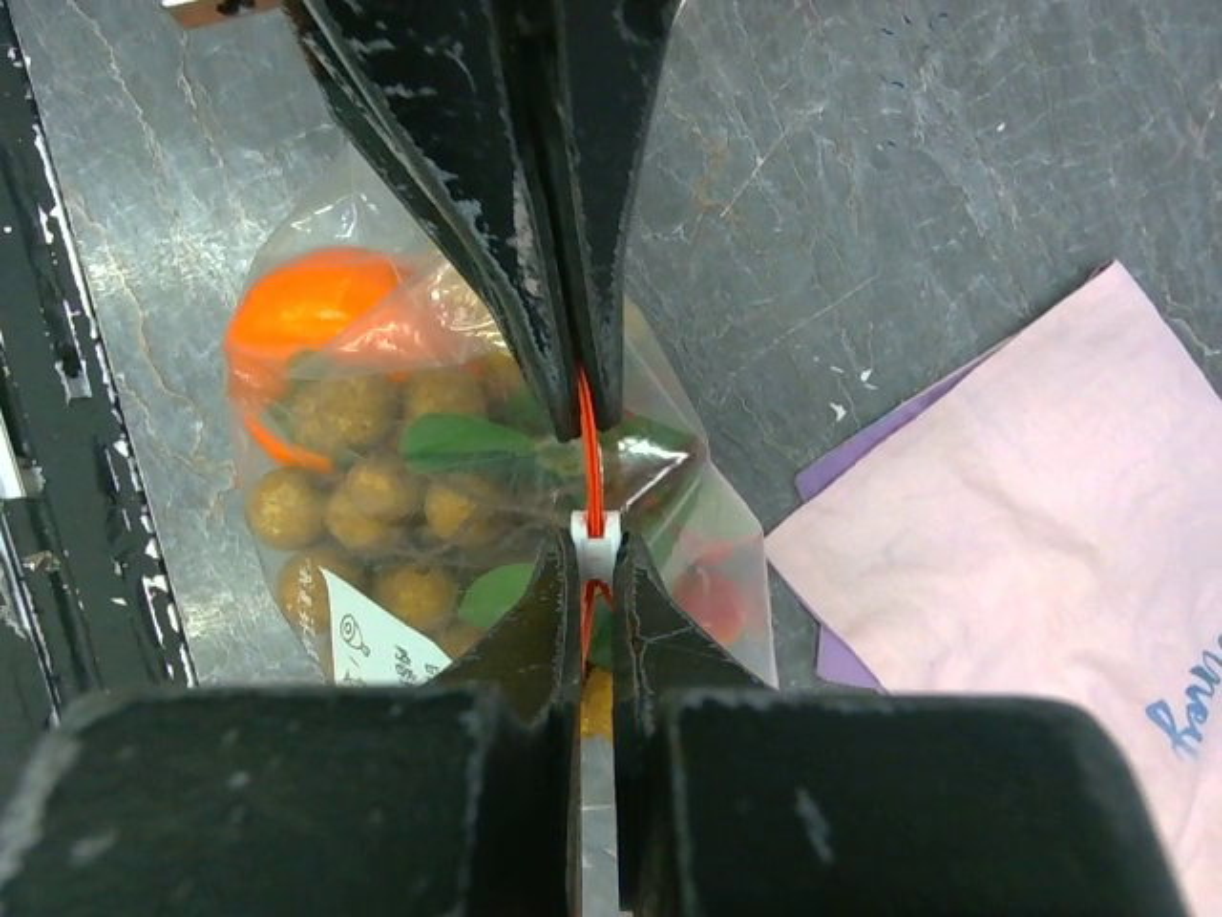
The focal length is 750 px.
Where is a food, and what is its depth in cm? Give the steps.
Position in the image: (287, 501)
Endpoints: (285, 469), (285, 549)
Size in the image = 549 - 469 = 80 px
True size ≈ 2.4 cm
Distance = focal length * true size / size in the image = 750 * 2.4 / 80 = 22.5 cm
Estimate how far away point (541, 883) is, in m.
0.06
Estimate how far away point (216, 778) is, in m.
0.03
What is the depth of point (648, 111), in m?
0.10
